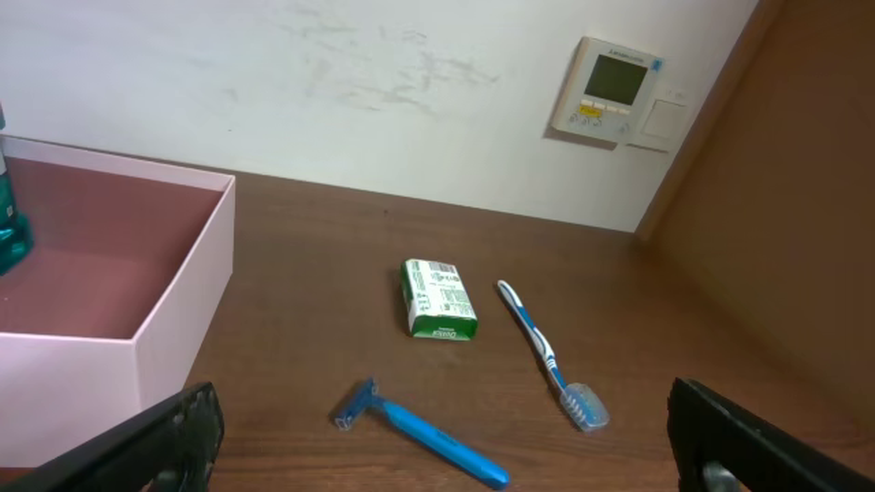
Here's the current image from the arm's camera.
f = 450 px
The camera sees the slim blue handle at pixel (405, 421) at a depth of 0.287 m.
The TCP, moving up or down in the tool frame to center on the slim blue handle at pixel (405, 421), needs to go 0.153 m down.
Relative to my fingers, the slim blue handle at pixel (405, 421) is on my left.
